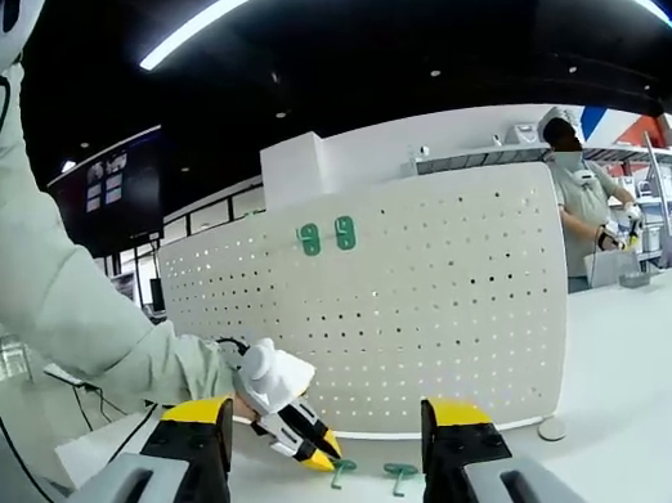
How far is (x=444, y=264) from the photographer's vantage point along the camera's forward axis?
0.322 metres

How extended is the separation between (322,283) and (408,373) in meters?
0.173

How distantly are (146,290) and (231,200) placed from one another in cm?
262.2

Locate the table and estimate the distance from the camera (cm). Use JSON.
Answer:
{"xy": [367, 472], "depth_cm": 26.7}

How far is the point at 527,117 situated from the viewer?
88.11 inches

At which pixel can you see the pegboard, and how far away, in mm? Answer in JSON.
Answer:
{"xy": [437, 305], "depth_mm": 325}

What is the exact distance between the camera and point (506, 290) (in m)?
0.295

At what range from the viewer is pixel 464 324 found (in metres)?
0.313

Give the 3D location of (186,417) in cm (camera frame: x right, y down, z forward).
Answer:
(-5.5, 6.1, 7.6)

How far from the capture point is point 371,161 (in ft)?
9.501

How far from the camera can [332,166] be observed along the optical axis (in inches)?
120.50

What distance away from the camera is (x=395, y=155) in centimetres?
279.8

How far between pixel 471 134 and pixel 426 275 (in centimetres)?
286.4

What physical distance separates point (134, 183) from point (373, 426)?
2.692ft

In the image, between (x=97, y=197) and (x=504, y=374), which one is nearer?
(x=504, y=374)

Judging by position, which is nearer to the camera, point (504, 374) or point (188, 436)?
point (188, 436)

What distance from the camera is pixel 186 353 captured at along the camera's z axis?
252 mm

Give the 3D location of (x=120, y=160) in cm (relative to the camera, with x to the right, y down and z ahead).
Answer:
(-63.9, -29.6, 59.9)

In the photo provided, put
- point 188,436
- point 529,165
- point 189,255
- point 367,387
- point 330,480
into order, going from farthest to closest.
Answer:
1. point 189,255
2. point 367,387
3. point 529,165
4. point 330,480
5. point 188,436
